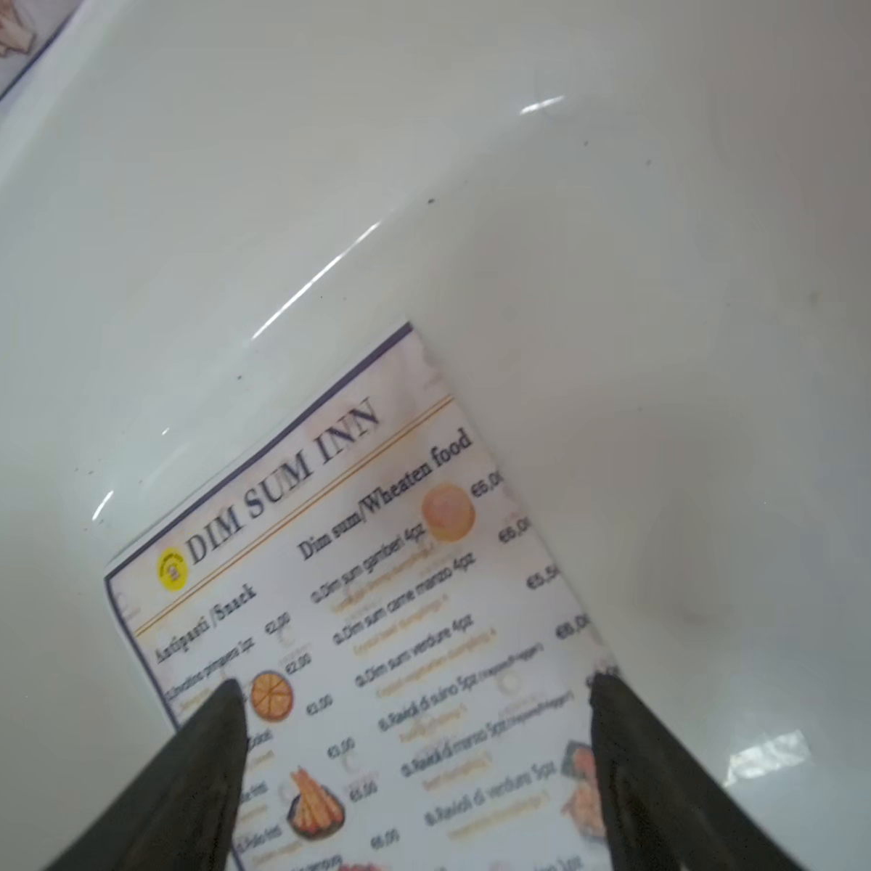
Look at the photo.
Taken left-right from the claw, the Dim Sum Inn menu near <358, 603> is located 2.0 centimeters to the left.
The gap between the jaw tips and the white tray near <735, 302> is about 9.9 centimeters.
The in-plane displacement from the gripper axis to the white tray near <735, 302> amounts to 6.3 centimeters to the right and 6.5 centimeters up.
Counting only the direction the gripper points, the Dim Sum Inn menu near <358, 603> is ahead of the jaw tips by 4.2 centimeters.
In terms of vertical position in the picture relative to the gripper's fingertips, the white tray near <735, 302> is further up.
